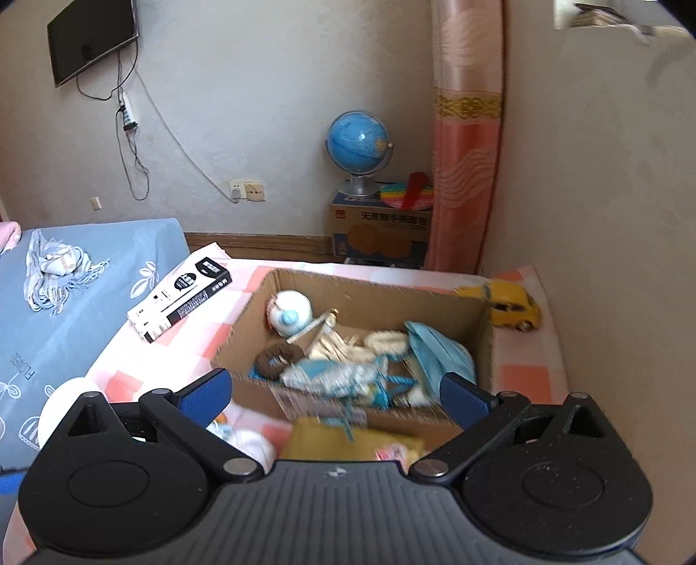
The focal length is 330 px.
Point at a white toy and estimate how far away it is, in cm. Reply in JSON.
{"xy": [288, 310], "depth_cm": 31.7}
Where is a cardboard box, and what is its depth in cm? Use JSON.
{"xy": [373, 230], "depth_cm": 102.9}
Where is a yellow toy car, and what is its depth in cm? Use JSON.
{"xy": [513, 307], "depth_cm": 32.9}
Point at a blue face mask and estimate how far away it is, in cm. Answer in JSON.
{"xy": [440, 356], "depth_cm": 25.4}
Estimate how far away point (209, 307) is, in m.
0.41
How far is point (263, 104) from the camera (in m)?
1.04
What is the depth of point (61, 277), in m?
0.62
